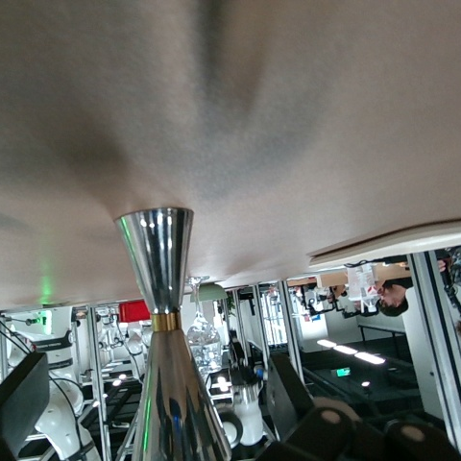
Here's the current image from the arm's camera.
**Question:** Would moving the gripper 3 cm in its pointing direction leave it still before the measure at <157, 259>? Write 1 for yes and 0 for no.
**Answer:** 0

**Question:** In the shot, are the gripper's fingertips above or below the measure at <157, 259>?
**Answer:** Below.

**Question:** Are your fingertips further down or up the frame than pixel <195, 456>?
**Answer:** Up.

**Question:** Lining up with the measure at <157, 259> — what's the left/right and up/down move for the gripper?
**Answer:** Left by 0.1 cm, then up by 4.9 cm.

